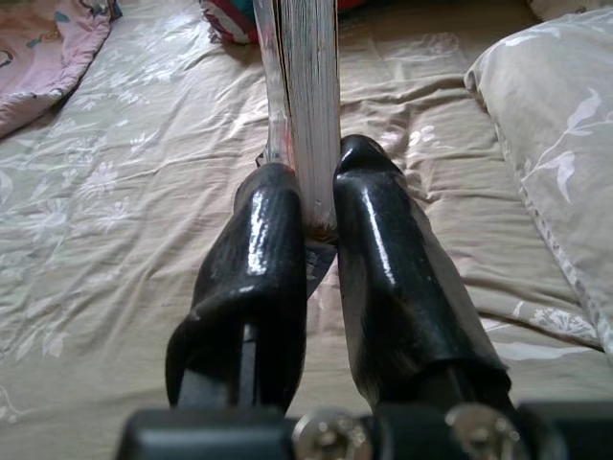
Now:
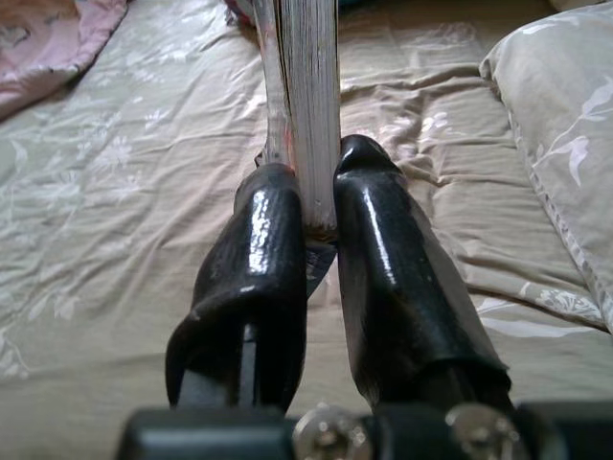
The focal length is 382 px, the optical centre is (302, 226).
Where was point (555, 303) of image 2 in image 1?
[549, 323]
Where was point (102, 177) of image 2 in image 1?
[89, 205]
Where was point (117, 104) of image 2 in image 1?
[102, 128]
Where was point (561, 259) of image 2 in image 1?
[554, 275]
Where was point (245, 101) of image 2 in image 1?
[231, 120]
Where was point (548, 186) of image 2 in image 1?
[537, 201]
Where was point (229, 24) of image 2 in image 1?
[213, 41]
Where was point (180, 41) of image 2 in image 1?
[164, 61]
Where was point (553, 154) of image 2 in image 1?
[540, 169]
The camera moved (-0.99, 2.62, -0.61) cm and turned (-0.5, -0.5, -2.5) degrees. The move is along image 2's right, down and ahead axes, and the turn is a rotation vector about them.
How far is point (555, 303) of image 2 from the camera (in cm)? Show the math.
Match in image 1: (549, 323)
Lens distortion: small
Without the rotation = (549, 323) rotated by (0.5, 0.5, 2.5) degrees = (549, 331)
Shift in y = 331 - 303 = 28 px
Pixels from centre = 331 - 226 = 105 px
Depth = (focal length * move down - pixels from centre * move ahead) / shift = (382 * 2.62 - 105 * (-0.61)) / 28 = (1000.84 - (-64.05)) / 28 = 1064.89 / 28 = 38.0 cm
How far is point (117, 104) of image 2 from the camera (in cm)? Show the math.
Match in image 1: (102, 128)
Lens distortion: small
Without the rotation = (102, 128) rotated by (0.5, 0.5, 2.5) degrees = (110, 116)
Shift in y = 116 - 104 = 12 px
Pixels from centre = 116 - 226 = -110 px
Depth = (focal length * move down - pixels from centre * move ahead) / shift = (382 * 2.62 - (-110) * (-0.61)) / 12 = (1000.84 - 67.1) / 12 = 933.74 / 12 = 77.8 cm
